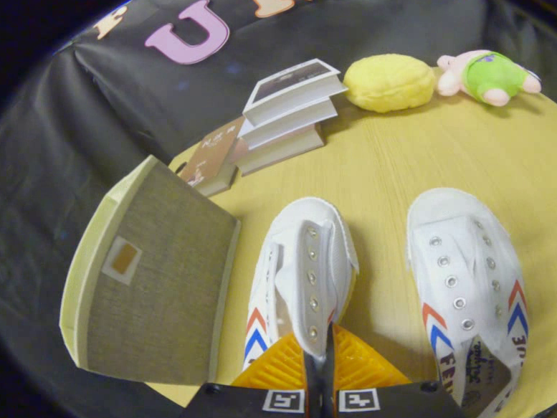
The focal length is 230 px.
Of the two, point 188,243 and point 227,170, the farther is point 227,170.
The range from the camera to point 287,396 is 58 mm.
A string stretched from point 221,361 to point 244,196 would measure 287 mm.
